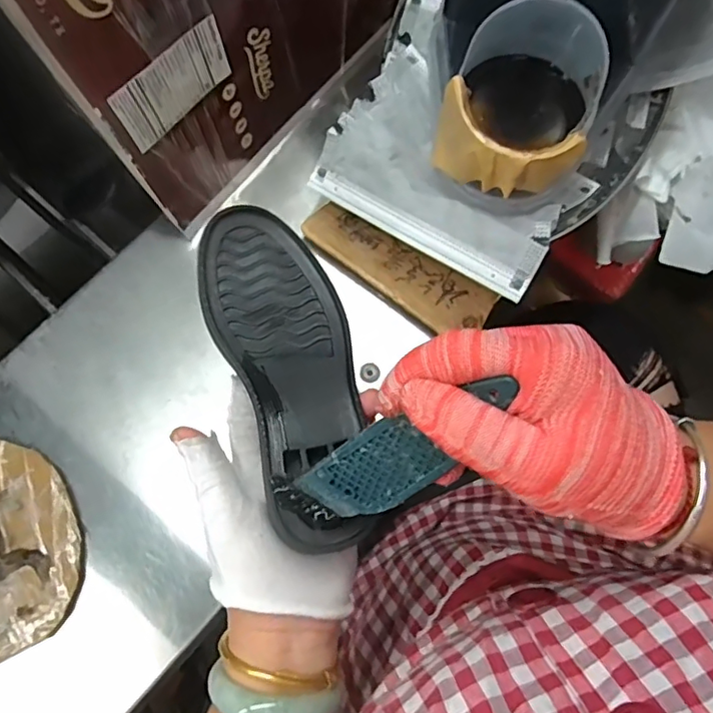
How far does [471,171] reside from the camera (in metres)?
0.355

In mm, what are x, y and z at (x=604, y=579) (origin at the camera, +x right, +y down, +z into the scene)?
(123, 111, 274)

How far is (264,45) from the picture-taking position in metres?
0.377

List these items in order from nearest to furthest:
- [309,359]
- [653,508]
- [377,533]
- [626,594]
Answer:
1. [653,508]
2. [626,594]
3. [309,359]
4. [377,533]

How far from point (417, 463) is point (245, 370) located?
0.116 m

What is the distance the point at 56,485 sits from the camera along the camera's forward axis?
39.0cm

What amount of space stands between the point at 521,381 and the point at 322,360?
141 mm

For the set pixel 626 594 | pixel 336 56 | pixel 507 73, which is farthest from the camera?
pixel 336 56

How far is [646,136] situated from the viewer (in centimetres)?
39.8

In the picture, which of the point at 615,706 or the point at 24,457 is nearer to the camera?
the point at 615,706

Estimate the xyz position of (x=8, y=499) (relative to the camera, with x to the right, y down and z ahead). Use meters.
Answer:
(-0.236, 0.097, 0.387)

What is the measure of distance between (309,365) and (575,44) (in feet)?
0.793

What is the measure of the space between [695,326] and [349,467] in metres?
1.125

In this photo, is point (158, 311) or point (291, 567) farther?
point (158, 311)

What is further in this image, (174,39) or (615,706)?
(174,39)

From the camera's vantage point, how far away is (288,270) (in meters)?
0.343

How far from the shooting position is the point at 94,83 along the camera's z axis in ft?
0.999

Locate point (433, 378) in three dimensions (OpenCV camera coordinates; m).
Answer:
(0.029, 0.008, 0.214)

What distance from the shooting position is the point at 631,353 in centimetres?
52.1

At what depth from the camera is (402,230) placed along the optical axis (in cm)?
38.2

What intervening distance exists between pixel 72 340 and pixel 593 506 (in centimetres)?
37.5

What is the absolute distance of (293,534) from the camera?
0.916ft

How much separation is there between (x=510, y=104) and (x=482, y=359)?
24.1 cm
